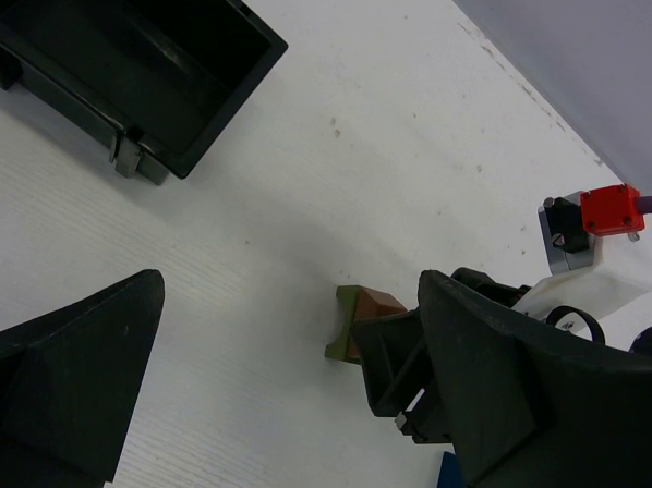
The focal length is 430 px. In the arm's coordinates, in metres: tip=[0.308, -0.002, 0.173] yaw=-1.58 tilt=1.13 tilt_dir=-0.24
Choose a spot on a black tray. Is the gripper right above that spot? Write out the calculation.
Black tray: at (148, 55)
Going straight down, the gripper lands at: (186, 316)
Gap right in the image ≈ -0.044 m
Gap up in the image ≈ 0.191 m
Image right, in the arm's axes = (cos(yaw), sin(yaw)) = (cos(-1.58), sin(-1.58)) = (-0.009, -1.000)
Image up, in the arm's axes = (-sin(yaw), cos(yaw)) = (1.000, -0.009)
Move = gap right × image right + gap up × image up = -0.044 × (-0.009, -1.000) + 0.191 × (1.000, -0.009) = (0.191, 0.042) m
New position = tip + move = (0.308, -0.002) + (0.191, 0.042) = (0.499, 0.040) m
Distance to move = √(0.191² + 0.042²) = 0.196 m
Lined up (within 0.02 m)? 0.196 ≥ 0.02, so no
